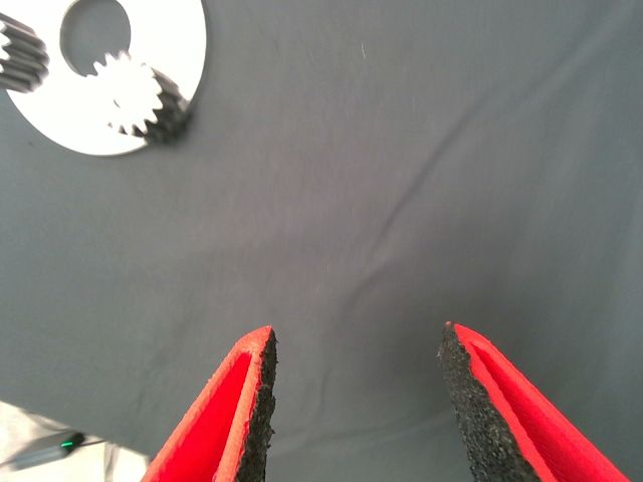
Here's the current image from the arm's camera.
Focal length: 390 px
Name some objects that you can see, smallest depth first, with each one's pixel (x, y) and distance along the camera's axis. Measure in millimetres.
- white gear: [141, 101], 217 mm
- white ring plate: [169, 35], 231 mm

